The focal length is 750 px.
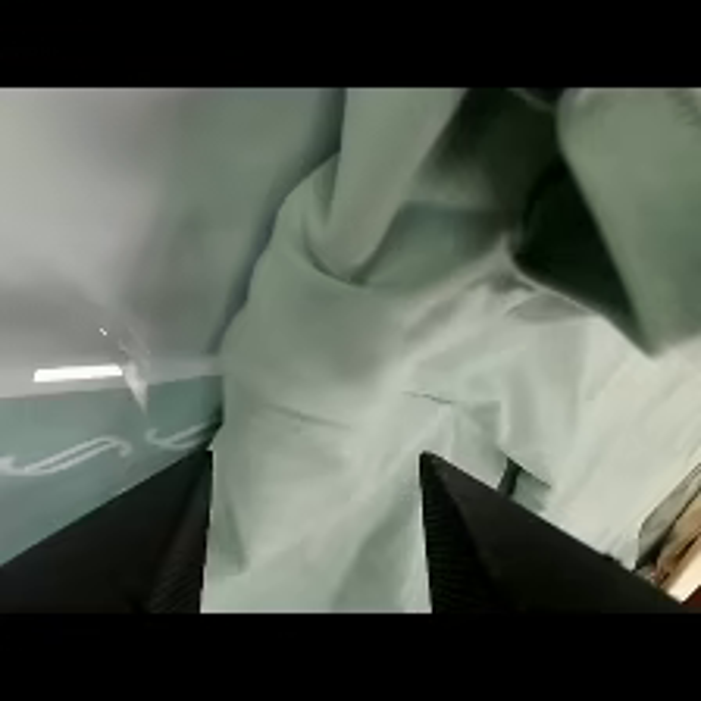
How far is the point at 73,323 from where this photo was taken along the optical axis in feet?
0.511

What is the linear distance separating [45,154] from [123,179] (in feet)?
0.052

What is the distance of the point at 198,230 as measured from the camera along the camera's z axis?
0.528 ft

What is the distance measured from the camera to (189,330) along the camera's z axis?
0.177 metres

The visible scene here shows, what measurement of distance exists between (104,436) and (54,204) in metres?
0.064

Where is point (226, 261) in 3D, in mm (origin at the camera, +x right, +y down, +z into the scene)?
(-23, -23, 171)

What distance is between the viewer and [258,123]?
0.154 m

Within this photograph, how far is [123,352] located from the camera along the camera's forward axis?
16.9 cm

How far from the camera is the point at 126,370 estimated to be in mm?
172

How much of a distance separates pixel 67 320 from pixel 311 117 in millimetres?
67

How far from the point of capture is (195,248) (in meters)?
0.163

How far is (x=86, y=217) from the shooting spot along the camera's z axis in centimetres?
14.3

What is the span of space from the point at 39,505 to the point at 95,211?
0.078 metres

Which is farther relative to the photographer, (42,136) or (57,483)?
(57,483)

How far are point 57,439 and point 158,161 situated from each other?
0.069 meters

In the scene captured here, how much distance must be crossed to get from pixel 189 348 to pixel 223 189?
0.136 feet

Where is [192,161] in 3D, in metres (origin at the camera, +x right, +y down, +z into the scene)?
(-0.027, -0.040, 0.150)

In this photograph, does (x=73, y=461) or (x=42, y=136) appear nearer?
(x=42, y=136)

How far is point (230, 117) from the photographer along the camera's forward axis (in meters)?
0.149

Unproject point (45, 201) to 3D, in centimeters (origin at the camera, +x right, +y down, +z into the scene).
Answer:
(-5.1, -2.9, 13.6)
